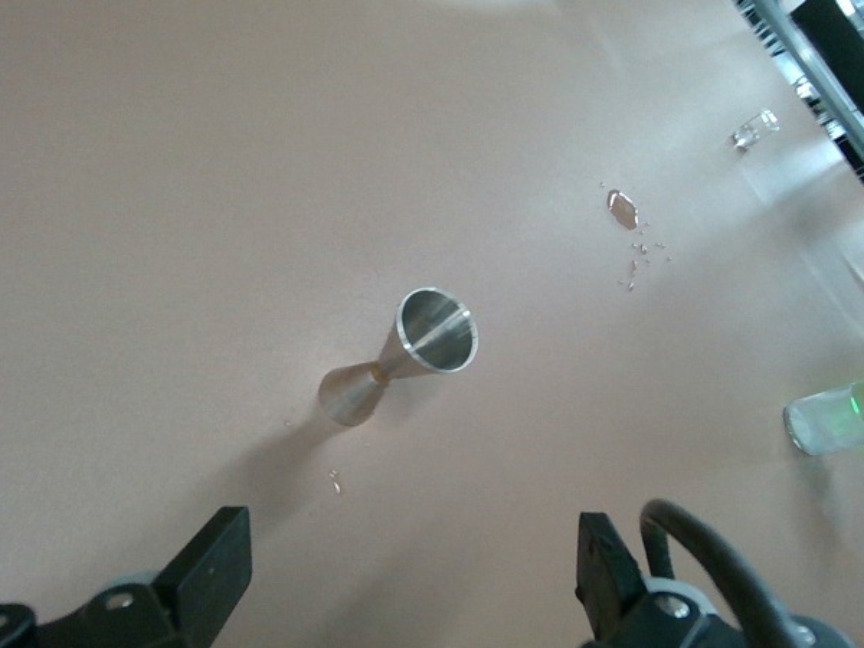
What planar move lines the claw up with the jigger located at (434, 333), no forward motion in inches? A rough figure will do. Return JSON. Use signs: + is right and down. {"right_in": 0, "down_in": -2}
Along the gripper's pointing direction, how far is the fingertip plane from the jigger located at (434, 333) in inches? A rough figure will do. Return JSON. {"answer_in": 6}
